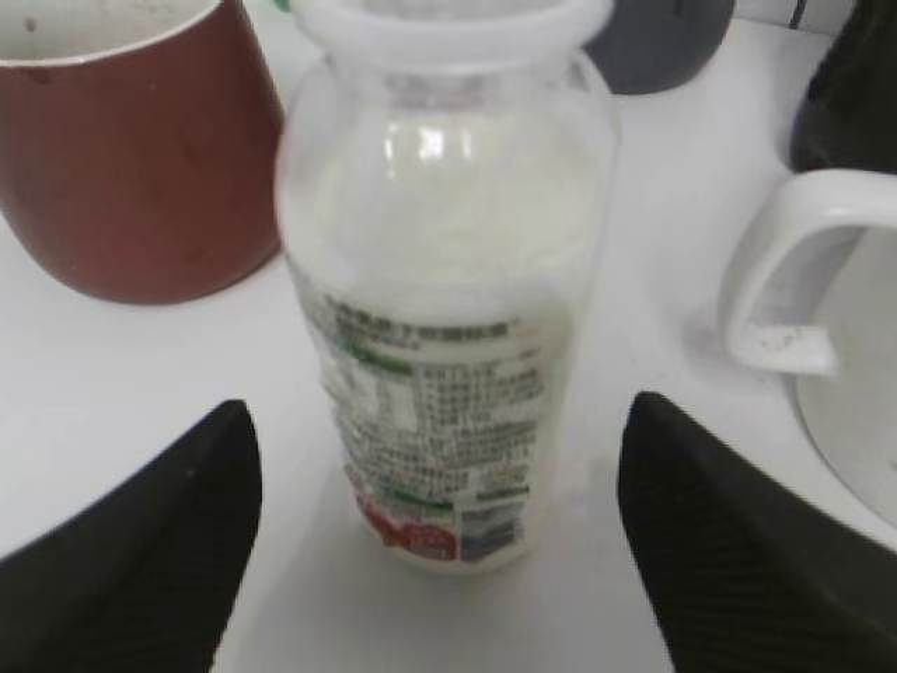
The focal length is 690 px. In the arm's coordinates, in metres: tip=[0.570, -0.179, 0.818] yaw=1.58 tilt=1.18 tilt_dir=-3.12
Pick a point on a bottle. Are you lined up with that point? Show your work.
Bottle: at (845, 126)
Where the gripper would land if lowered straight down: (447, 523)
Offset right in the image: about 0.133 m
Offset up in the image: about 0.132 m
Image right, in the arm's axes = (cos(yaw), sin(yaw)) = (cos(1.58), sin(1.58)) = (-0.009, 1.000)
Image up, in the arm's axes = (-sin(yaw), cos(yaw)) = (-1.000, -0.009)
Move = offset right * image right + offset up * image up = 0.133 * (-0.009, 1.000) + 0.132 * (-1.000, -0.009) = (-0.133, 0.132) m
New position = tip + move = (0.570, -0.179) + (-0.133, 0.132) = (0.437, -0.047) m
Distance to move = sqrt((-0.133)^2 + 0.132^2) = 0.187 m
Lined up (within 0.02 m)? 0.187 >= 0.02, so no
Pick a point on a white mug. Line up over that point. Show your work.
White mug: at (843, 356)
Where the gripper would land if lowered straight down: (447, 523)
Offset right in the image: about 0.095 m
Offset up in the image: about 0.038 m
Image right, in the arm's axes = (cos(yaw), sin(yaw)) = (cos(1.58), sin(1.58)) = (-0.009, 1.000)
Image up, in the arm's axes = (-sin(yaw), cos(yaw)) = (-1.000, -0.009)
Move = offset right * image right + offset up * image up = 0.095 * (-0.009, 1.000) + 0.038 * (-1.000, -0.009) = (-0.039, 0.095) m
New position = tip + move = (0.570, -0.179) + (-0.039, 0.095) = (0.531, -0.084) m
Distance to move = sqrt((-0.039)^2 + 0.095^2) = 0.103 m
Already lined up (within 0.02 m)? 0.103 >= 0.02, so no
